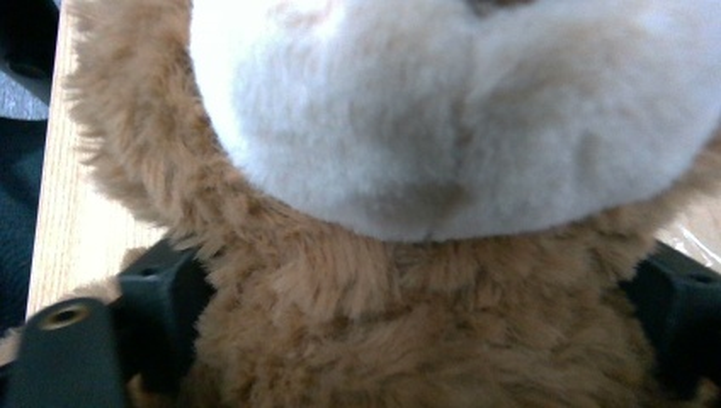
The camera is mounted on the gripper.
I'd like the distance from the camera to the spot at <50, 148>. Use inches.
5.5 in.
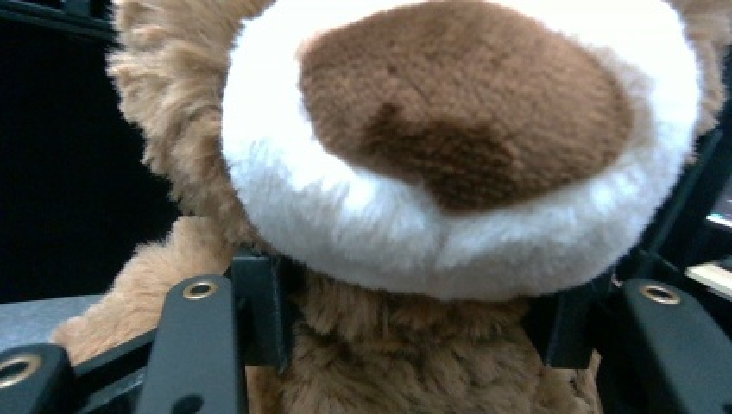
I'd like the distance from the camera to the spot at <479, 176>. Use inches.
2.1 in.
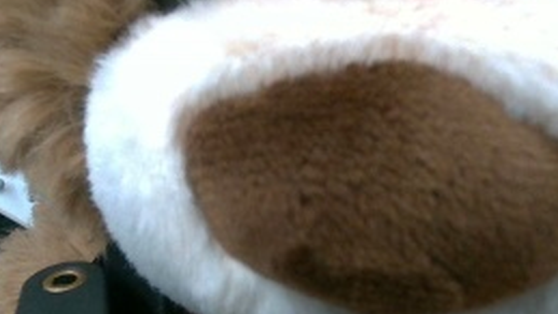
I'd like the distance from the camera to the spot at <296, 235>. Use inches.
2.1 in.
